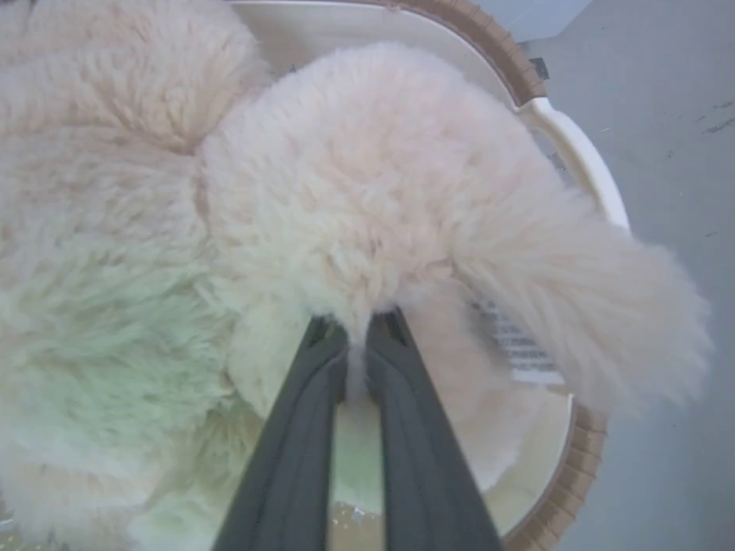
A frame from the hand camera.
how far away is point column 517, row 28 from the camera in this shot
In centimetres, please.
25.6 cm

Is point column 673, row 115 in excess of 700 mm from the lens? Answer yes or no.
No

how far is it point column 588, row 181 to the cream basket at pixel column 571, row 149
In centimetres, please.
1.4 cm

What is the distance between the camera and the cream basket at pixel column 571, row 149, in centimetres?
13.8 cm

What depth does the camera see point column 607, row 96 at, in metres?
0.325 m

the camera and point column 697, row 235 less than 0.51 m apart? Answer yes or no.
Yes

